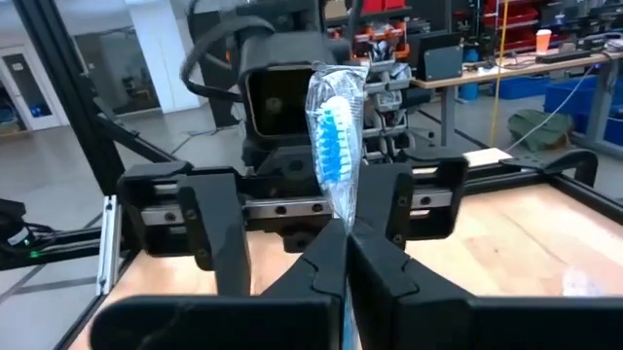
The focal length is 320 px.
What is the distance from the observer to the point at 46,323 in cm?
41.4

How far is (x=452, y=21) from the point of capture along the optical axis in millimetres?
4064

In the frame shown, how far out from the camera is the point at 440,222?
18.5 cm

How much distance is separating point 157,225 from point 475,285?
1.149 feet

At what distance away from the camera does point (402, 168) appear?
15.3 centimetres

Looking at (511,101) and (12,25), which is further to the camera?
(12,25)

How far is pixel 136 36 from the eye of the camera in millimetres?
4023

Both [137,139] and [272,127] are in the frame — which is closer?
[272,127]

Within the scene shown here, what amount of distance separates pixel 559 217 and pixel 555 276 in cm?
13.7

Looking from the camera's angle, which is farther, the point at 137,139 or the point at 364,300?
the point at 137,139

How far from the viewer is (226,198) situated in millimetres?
148

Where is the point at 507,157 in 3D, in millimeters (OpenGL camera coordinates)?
(398, 40, -637)

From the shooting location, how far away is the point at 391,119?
2.116 m

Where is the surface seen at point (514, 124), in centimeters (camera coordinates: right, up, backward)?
(175.1, 44.8, -270.6)

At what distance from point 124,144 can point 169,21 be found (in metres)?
4.456

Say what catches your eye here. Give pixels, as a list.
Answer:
- clear wrapper (334, 146)

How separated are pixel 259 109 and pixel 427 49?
6.691 feet

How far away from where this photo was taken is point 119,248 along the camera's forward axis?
497 millimetres
